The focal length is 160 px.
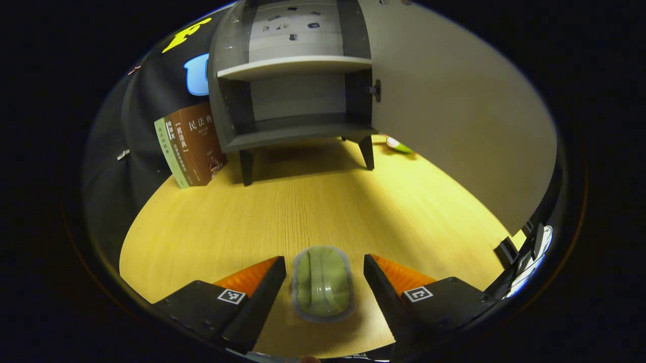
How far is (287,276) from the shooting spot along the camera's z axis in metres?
0.19

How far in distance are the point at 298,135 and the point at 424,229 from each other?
33.1 centimetres

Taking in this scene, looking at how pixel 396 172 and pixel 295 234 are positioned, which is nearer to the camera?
pixel 295 234

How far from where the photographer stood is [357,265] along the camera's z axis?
203 mm

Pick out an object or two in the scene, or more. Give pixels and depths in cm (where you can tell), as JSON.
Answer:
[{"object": "cabinet door", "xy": [454, 110]}, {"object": "wooden tabletop", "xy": [323, 206], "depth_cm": 31.4}, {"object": "grey cabinet", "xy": [292, 85], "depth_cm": 46.9}, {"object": "green toy", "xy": [398, 146]}]

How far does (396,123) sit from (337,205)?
210mm

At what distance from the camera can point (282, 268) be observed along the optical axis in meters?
0.14

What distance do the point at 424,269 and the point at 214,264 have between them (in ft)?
1.10

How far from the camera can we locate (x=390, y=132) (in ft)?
0.90

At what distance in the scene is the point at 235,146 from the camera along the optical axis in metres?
0.31

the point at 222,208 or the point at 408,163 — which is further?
the point at 408,163

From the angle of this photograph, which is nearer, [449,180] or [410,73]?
[410,73]

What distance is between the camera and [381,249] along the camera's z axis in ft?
0.73

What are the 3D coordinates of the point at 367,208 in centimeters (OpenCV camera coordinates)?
(8.6, 5.4, 30.2)

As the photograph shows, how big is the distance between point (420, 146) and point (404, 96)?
0.10 meters

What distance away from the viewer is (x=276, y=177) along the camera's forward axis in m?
0.41

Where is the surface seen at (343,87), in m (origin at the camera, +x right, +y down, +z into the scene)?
(0.080, -0.414, 0.500)

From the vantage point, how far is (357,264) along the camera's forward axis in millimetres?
204
